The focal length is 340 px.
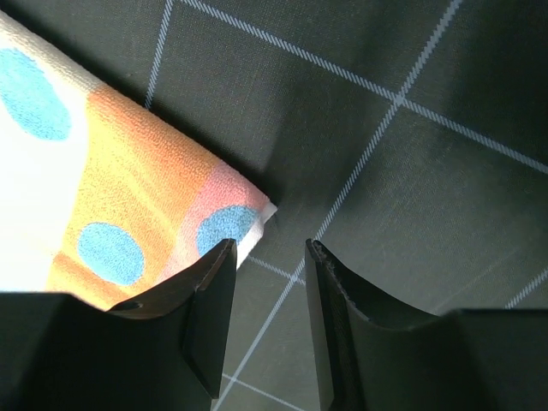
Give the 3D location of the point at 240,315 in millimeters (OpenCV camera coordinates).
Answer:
(-22, 70, 213)

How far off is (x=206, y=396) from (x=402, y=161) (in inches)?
4.74

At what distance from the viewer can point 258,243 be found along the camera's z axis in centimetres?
18.6

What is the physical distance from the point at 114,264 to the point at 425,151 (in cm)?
18.3

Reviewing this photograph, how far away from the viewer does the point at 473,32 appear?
0.124 meters

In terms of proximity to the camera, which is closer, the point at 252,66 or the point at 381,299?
the point at 381,299

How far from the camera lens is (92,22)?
0.150 meters

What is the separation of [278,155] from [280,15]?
5.9 cm

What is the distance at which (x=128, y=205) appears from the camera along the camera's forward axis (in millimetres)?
180

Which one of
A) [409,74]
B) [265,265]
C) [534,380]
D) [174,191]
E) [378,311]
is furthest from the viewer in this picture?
[265,265]

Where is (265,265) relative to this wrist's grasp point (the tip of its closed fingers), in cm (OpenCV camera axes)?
(-0.3, 1.7, 4.2)

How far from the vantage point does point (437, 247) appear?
16.6cm

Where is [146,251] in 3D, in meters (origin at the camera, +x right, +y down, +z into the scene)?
(-0.074, 0.027, 0.192)

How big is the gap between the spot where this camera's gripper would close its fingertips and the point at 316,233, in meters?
0.036

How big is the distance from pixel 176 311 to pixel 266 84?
0.111 meters

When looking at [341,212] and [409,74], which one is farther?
[341,212]

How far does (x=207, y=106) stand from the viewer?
15.7cm

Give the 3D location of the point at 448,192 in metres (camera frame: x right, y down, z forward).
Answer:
(0.079, -0.006, 0.153)

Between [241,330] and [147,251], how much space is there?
3.17 inches

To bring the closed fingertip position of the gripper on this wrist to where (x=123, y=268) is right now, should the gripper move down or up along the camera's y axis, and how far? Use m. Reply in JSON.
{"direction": "down", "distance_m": 0.021}

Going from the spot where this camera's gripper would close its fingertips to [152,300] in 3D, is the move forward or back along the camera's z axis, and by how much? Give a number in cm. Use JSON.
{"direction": "back", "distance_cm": 7.5}

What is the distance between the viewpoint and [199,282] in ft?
0.298

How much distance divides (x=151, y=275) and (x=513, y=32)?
0.684 feet

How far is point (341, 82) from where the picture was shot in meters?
0.141

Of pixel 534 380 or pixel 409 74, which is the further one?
pixel 409 74

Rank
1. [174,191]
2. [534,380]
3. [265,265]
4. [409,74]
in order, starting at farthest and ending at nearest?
[265,265]
[174,191]
[409,74]
[534,380]

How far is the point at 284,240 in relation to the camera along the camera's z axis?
0.595 feet
